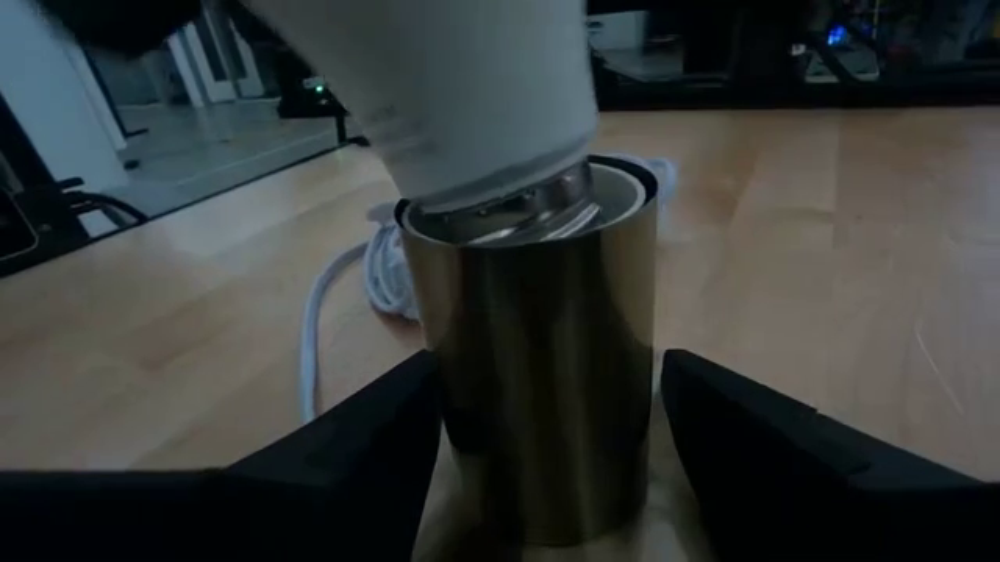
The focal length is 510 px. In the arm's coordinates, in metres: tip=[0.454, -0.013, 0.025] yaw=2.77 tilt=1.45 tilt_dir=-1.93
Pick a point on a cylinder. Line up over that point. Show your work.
Cylinder: at (539, 375)
Going straight down, the gripper lands at: (559, 484)
Error right in the picture ~ -0.003 m
Error up in the picture ~ -0.022 m (measured parallel to the ground, though from here the point appears above the landing spot)
Picture right, in the arm's axes = (cos(yaw), sin(yaw)) = (cos(2.77), sin(2.77)) = (-0.932, 0.363)
Picture up, in the arm's axes = (-sin(yaw), cos(yaw)) = (-0.363, -0.932)
Move = error right * picture right + error up * picture up = -0.003 * (-0.932, 0.363) + (-0.022) * (-0.363, -0.932) = (0.011, 0.019) m
Goal = tip + move = (0.454, -0.013) + (0.011, 0.019) = (0.465, 0.006) m
Distance to move = sqrt(0.011**2 + 0.019**2) = 0.022 m
Lined up to begin with (within 0.02 m)? 0.022 >= 0.02, so no
